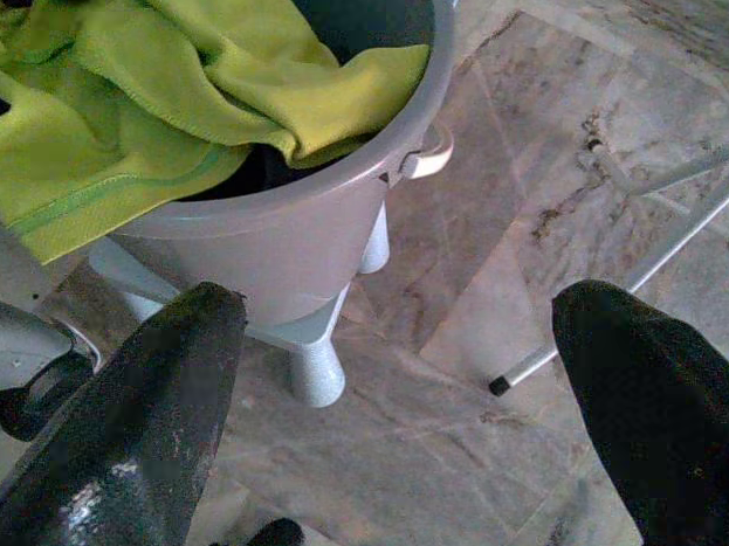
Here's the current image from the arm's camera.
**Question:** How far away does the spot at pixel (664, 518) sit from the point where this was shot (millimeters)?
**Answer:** 68 mm.

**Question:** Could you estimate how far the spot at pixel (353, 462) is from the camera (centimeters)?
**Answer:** 74.4 cm.

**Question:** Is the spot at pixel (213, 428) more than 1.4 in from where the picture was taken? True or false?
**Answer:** True.

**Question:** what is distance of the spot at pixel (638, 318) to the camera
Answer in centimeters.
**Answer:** 7.6 cm.

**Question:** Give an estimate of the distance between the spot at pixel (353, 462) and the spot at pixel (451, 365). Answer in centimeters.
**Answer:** 22.9 cm.

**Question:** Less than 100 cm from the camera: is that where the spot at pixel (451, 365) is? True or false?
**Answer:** True.

